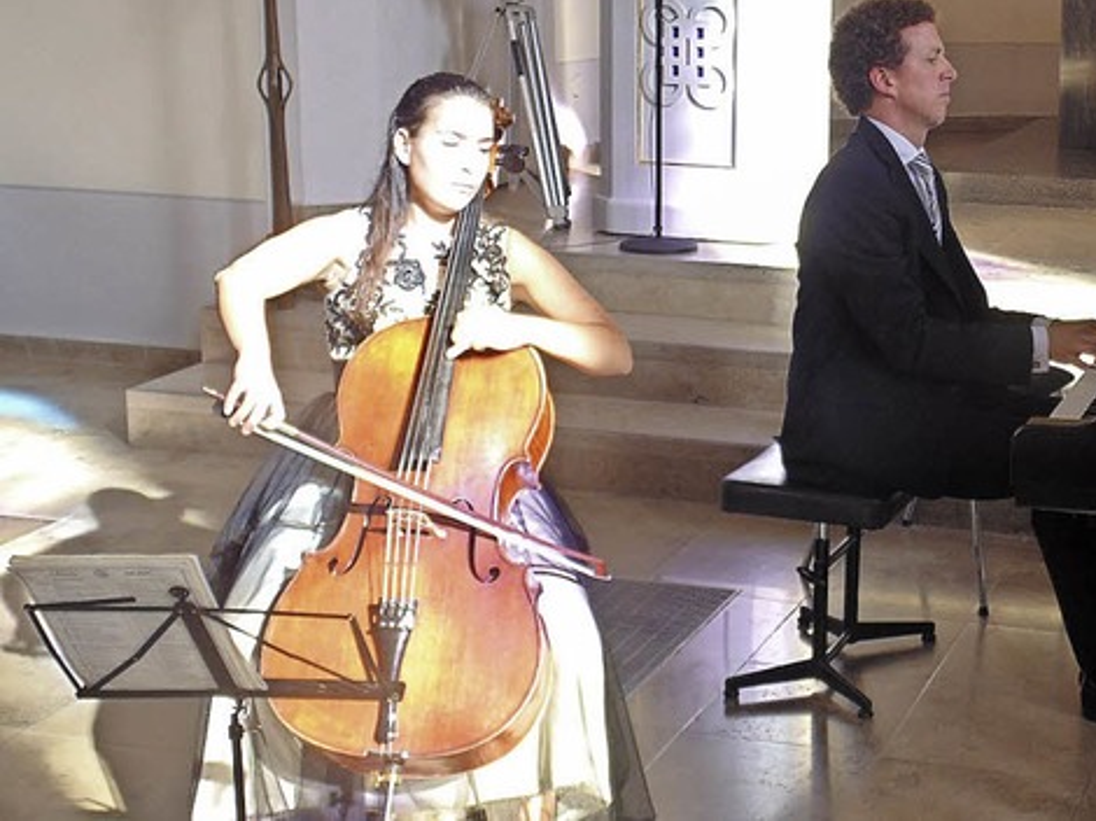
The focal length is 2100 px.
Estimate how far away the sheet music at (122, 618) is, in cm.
261.5
